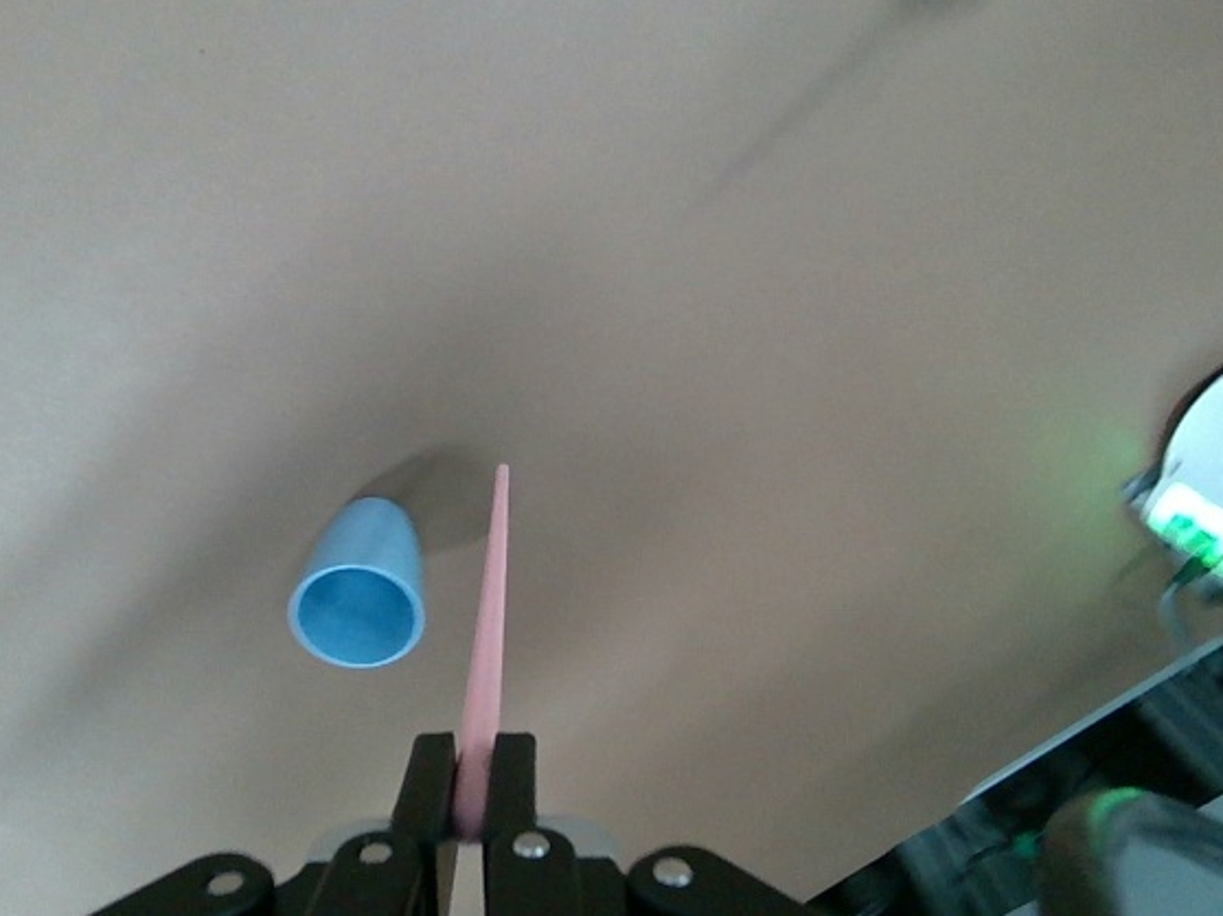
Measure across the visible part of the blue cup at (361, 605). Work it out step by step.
Real span ≈ 10.7 cm
Endpoints: (333, 662), (406, 515)
Apparent span = √((406 − 333)² + (662 − 515)²) = 164 px
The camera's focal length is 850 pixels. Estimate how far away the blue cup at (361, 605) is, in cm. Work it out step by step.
Distance = focal length × real span / apparent span = 850 × 10.7 / 164 = 55.5 cm
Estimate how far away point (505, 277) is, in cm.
52.7
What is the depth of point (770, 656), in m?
0.69
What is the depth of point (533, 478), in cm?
59.5
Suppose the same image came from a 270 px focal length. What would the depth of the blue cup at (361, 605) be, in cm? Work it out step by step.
Distance = focal length × real span / apparent span = 270 × 10.7 / 164 = 17.6 cm
